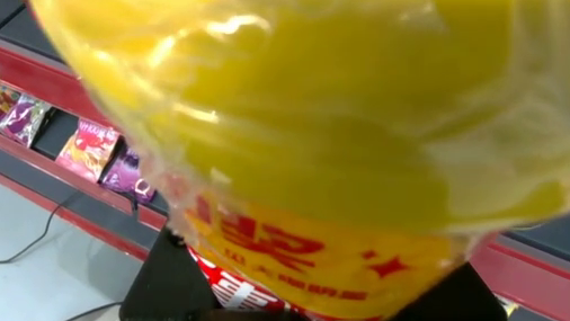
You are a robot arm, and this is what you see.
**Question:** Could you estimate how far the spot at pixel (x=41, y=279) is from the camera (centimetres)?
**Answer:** Looks like 111.4 centimetres.

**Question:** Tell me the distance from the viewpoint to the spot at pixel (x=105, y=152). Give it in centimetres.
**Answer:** The spot at pixel (x=105, y=152) sits about 72.0 centimetres away.

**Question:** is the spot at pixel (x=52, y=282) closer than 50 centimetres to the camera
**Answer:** No.

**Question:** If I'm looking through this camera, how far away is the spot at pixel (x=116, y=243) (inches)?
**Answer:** Roughly 43.7 inches from the viewpoint.

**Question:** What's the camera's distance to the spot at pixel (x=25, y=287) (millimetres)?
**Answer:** About 1106 millimetres.

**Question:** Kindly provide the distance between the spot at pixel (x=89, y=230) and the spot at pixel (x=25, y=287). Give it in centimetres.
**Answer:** Approximately 26.4 centimetres.

